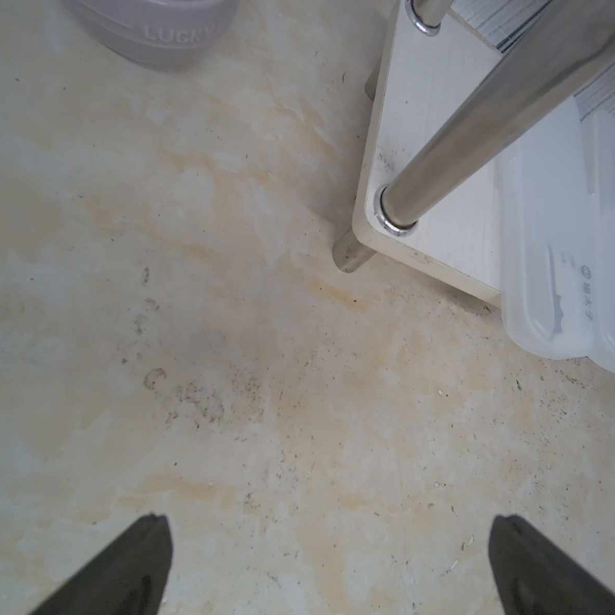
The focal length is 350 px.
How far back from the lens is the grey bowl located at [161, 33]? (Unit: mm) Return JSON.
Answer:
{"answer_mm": 181}
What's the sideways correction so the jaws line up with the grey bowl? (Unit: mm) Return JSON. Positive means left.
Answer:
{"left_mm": 83}
